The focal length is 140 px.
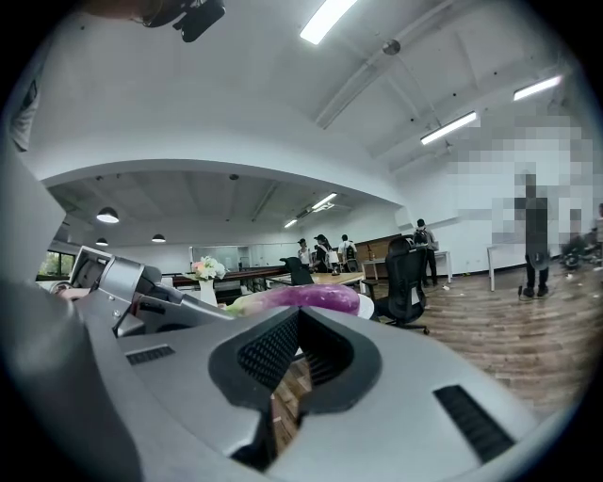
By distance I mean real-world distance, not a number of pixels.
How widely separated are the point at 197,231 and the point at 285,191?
137.92 inches

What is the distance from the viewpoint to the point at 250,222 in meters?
5.437

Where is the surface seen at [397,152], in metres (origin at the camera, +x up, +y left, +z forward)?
(2.086, -2.259, 2.692)

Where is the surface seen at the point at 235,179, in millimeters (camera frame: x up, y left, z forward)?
(1263, 1388, 2640)

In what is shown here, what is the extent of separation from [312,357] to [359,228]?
4.916 metres

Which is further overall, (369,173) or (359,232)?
(359,232)

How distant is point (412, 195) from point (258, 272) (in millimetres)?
4054

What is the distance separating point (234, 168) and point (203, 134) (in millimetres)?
586

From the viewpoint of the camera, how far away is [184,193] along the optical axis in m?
3.132

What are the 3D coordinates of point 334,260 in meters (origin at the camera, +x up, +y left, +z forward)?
(-0.311, -0.493, 2.158)

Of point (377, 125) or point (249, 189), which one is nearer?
point (377, 125)

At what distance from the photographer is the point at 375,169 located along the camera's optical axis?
9.338 feet

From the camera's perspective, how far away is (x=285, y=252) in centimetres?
548.0

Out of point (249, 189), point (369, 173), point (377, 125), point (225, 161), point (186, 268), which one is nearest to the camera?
point (225, 161)

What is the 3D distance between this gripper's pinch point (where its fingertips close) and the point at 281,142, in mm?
2132

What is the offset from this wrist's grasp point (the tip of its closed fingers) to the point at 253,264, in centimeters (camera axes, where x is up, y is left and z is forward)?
(-84.1, 180.9, 502.6)

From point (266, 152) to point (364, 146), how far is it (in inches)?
91.33

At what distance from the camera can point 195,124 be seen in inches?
44.95

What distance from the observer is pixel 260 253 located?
527.7 cm

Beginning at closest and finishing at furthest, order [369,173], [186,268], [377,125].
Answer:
1. [377,125]
2. [369,173]
3. [186,268]

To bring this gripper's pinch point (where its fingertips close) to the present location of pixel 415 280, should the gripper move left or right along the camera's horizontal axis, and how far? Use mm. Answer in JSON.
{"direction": "right", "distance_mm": 1050}

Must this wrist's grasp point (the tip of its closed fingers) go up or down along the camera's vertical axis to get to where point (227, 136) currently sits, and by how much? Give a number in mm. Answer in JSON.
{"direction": "up", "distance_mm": 1275}

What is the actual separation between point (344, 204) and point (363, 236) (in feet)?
4.152

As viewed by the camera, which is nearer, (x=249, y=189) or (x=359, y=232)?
(x=249, y=189)

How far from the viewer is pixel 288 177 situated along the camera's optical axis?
1761 mm

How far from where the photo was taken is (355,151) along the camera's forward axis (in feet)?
8.367

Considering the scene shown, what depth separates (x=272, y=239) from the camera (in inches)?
216.35
